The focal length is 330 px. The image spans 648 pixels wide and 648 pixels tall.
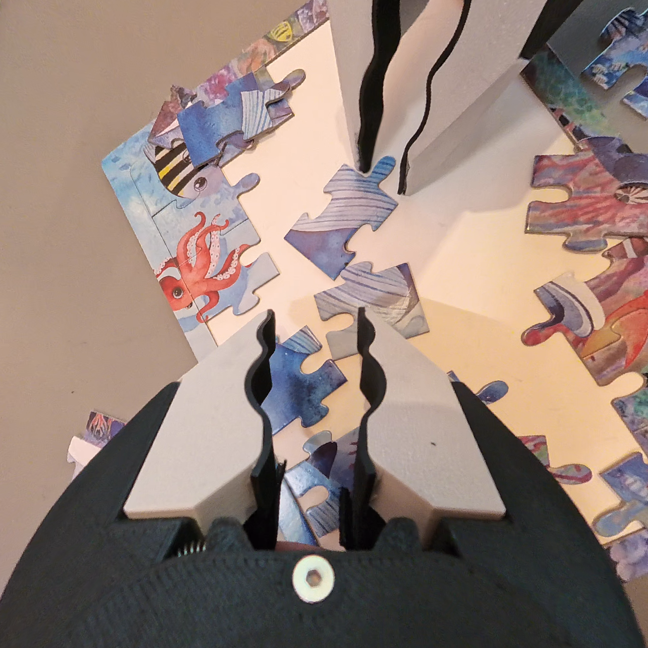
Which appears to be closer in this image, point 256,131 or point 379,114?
point 379,114

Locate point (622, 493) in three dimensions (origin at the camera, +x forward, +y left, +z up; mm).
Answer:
(133, -120, -69)

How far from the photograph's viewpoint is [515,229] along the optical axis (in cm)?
15.4

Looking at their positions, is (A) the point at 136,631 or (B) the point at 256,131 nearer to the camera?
(A) the point at 136,631

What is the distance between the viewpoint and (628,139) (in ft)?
0.494

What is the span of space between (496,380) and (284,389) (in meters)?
0.097

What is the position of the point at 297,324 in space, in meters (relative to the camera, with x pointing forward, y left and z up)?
(0.167, 0.013, -0.001)

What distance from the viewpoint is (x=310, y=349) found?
0.163m

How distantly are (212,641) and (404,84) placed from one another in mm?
211

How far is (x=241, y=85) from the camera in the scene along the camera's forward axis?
0.183 m

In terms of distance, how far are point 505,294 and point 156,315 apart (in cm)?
17.5

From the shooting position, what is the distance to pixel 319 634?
41 mm

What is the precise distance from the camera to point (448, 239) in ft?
0.520

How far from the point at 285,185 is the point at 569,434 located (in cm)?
17.4

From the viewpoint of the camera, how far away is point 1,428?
18.9 centimetres

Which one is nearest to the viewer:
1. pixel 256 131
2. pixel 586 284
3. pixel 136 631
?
pixel 136 631

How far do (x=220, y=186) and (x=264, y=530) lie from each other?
6.98 inches

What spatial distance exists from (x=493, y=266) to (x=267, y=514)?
15.7cm

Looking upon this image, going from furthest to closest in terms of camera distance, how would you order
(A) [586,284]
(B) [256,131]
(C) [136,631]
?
1. (B) [256,131]
2. (A) [586,284]
3. (C) [136,631]

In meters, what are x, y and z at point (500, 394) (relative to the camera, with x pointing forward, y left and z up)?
(0.145, -0.076, -0.031)

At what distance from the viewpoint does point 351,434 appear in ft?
0.504

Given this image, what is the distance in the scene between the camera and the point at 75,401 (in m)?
0.183
